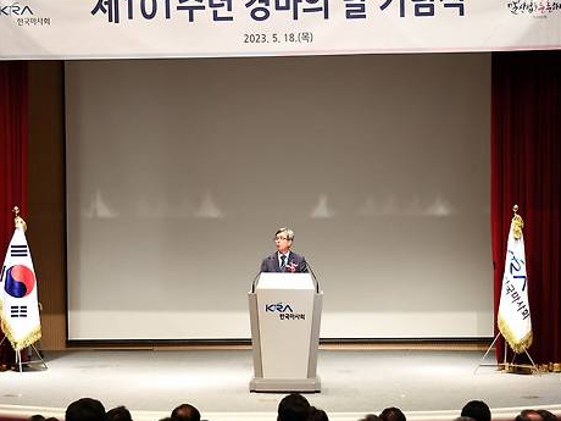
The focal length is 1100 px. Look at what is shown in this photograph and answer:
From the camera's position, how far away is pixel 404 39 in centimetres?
854

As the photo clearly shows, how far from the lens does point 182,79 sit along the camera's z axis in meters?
11.4

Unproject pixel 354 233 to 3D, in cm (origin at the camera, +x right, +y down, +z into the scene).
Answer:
(76, 24, 1128)

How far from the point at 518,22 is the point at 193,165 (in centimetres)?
411

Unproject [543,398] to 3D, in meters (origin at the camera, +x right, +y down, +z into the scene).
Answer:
(2.02, 1.44, 8.39)

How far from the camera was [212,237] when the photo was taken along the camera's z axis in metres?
11.4

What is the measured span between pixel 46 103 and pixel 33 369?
9.41 feet

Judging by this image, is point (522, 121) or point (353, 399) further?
point (522, 121)

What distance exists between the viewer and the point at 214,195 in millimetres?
11372

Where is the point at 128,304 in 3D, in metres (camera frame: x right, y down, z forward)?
(-1.58, 0.98, 11.40)

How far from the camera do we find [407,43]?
336 inches

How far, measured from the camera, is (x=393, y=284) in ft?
37.0

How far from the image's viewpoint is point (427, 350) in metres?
11.2

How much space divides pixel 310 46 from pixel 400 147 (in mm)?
2884

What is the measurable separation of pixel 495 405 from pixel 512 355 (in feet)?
7.01

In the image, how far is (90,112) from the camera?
37.3 ft

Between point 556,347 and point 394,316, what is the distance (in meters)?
1.82

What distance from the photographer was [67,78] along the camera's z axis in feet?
37.3

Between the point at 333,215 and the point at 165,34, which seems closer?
the point at 165,34

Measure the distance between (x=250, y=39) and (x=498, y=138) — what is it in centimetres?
292

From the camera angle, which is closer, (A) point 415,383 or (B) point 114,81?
(A) point 415,383
